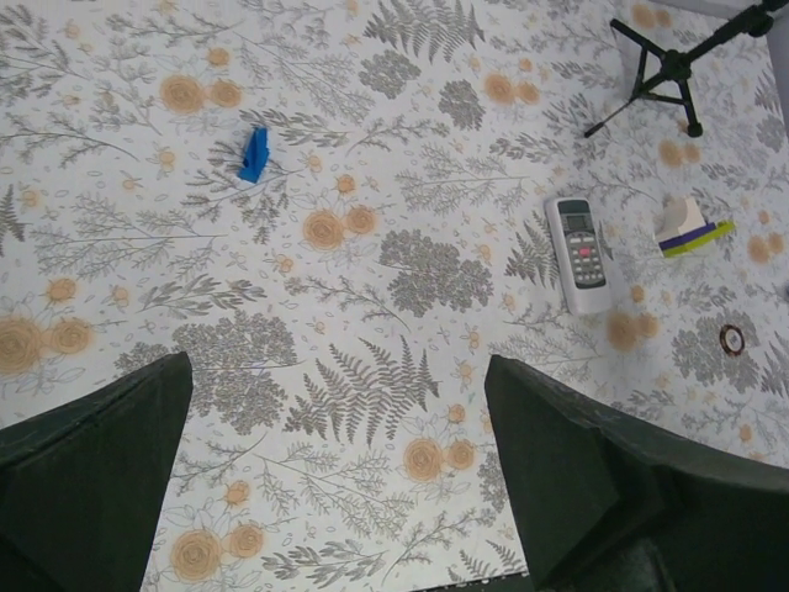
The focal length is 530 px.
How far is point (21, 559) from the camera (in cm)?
7.3
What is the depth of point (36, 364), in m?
0.413
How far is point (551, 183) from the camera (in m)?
0.614
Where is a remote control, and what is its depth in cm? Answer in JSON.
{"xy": [587, 292], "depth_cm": 58.3}
